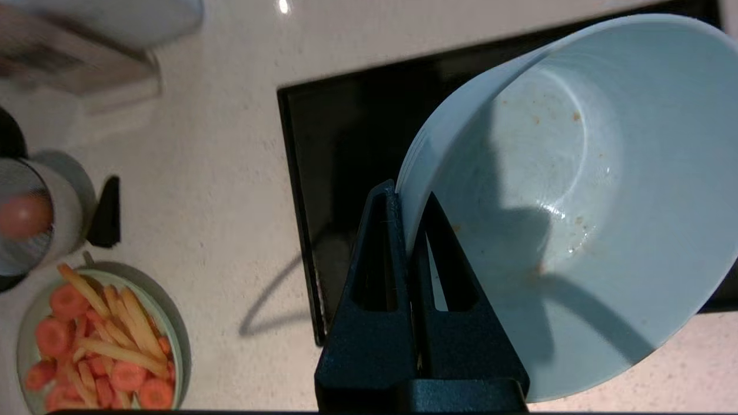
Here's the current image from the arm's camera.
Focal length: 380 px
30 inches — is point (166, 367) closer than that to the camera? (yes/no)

yes

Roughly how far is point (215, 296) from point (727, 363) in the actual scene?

18.1 inches

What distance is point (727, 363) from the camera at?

12.2 inches

